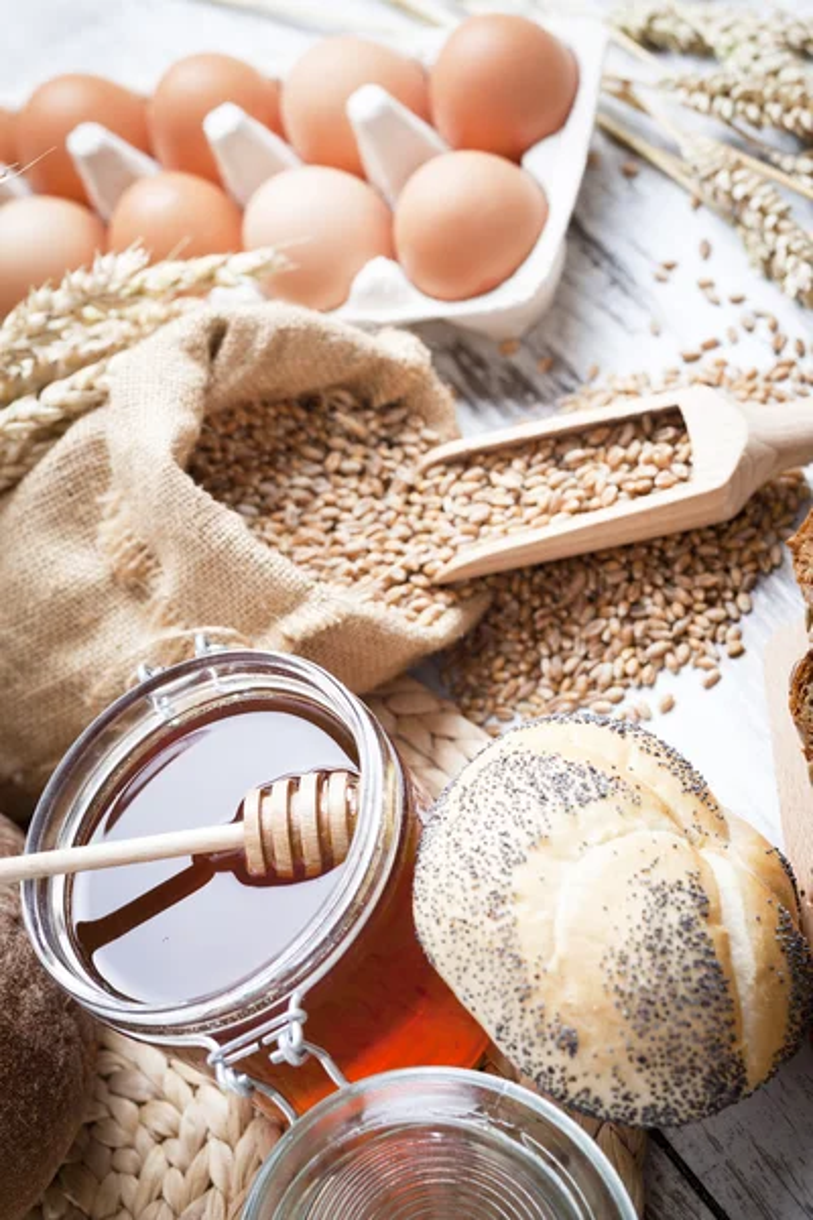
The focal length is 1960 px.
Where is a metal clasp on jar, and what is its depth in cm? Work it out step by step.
Pixel: (283, 1054)
Opposite edges: (216, 1076), (314, 1044)
Apparent size = √((314 − 216)² + (1076 − 1044)²) = 103 px
Physical size ≈ 2.8 cm
Distance from the camera = focal length × physical size / apparent size = 1960 × 2.8 / 103 = 53.3 cm
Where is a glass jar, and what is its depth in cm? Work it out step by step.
Pixel: (324, 960)
Opposite edges: (124, 696), (385, 1066)
Apparent size = √((385 − 124)² + (1066 − 696)²) = 453 px
Physical size ≈ 12.7 cm
Distance from the camera = focal length × physical size / apparent size = 1960 × 12.7 / 453 = 54.9 cm
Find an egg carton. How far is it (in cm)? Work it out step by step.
Pixel: (389, 175)
Opposite edges: (76, 163), (576, 196)
Apparent size = √((576 − 76)² + (196 − 163)²) = 501 px
Physical size ≈ 17.4 cm
Distance from the camera = focal length × physical size / apparent size = 1960 × 17.4 / 501 = 68.1 cm
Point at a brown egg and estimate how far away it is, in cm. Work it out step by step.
Pixel: (318, 232)
Opposite edges: (261, 188), (362, 265)
Apparent size = √((362 − 261)² + (265 − 188)²) = 127 px
Physical size ≈ 4.4 cm
Distance from the camera = focal length × physical size / apparent size = 1960 × 4.4 / 127 = 67.9 cm
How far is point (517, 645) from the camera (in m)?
0.659
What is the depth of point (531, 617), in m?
0.658
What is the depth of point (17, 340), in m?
0.639
